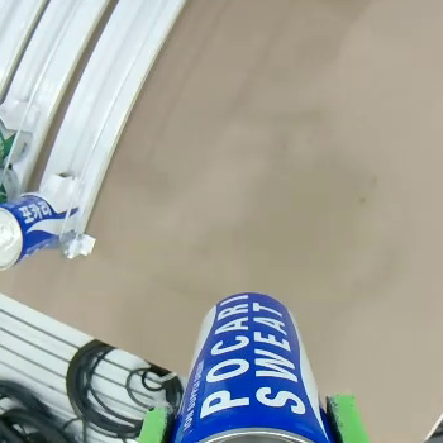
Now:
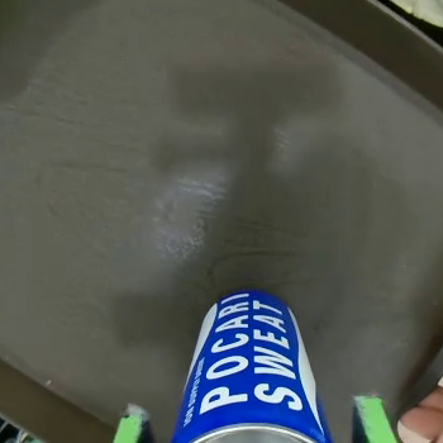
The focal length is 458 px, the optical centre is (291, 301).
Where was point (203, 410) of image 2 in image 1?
on the gripper
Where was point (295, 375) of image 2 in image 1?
on the gripper
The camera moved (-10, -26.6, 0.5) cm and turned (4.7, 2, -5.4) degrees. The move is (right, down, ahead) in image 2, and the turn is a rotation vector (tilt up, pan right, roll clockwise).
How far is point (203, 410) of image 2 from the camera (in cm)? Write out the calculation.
Match in image 1: it moves with the camera, so can't triangulate
Estimated depth ≈ 12.2 cm
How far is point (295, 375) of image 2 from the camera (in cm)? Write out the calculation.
Match in image 1: it moves with the camera, so can't triangulate
Estimated depth ≈ 14.7 cm
